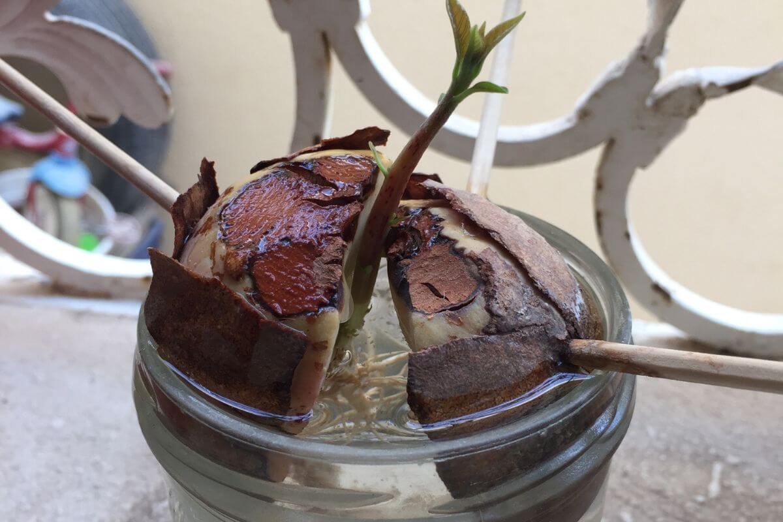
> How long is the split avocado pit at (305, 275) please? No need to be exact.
About 61 mm
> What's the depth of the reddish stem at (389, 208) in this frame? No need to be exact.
About 170 mm
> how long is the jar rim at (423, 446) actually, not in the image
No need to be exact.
About 61 mm
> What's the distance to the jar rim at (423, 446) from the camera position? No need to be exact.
About 158 mm
